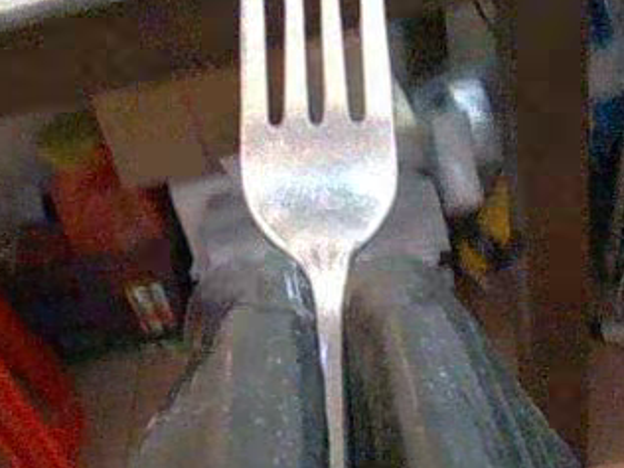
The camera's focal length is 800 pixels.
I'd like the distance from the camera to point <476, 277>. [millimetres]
Estimated at 1230 mm.
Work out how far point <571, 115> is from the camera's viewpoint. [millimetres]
708 mm.
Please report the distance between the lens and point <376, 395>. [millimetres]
Roughly 70 mm from the viewpoint.
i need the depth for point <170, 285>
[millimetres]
1310 mm, roughly.
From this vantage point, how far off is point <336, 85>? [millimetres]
Point <336, 85> sits about 126 mm away.
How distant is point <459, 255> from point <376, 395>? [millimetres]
approx 1159 mm
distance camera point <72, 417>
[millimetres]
I'd say 1154 mm.
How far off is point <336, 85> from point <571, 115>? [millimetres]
I get 627 mm.
